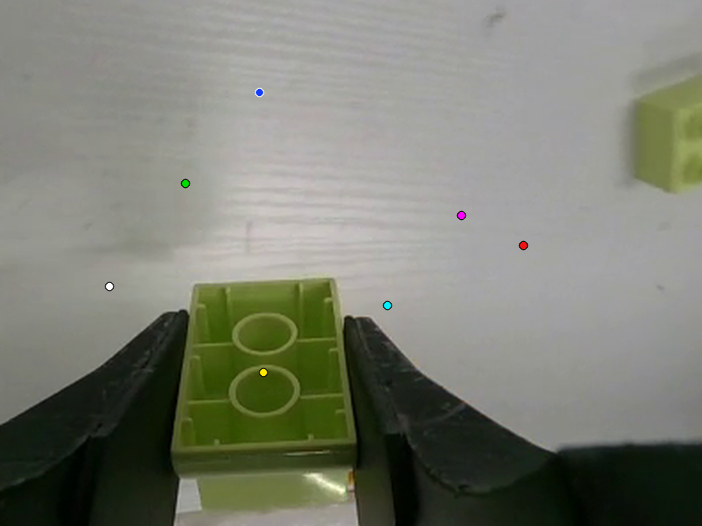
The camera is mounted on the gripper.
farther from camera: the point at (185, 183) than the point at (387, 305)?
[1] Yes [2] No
[2]
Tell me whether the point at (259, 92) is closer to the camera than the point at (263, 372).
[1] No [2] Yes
[1]
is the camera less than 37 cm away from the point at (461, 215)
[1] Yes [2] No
[1]
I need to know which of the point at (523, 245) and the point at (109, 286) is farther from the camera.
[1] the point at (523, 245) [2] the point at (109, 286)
[1]
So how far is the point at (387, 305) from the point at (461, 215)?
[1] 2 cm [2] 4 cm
[2]
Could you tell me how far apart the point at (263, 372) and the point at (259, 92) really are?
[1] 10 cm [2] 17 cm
[1]
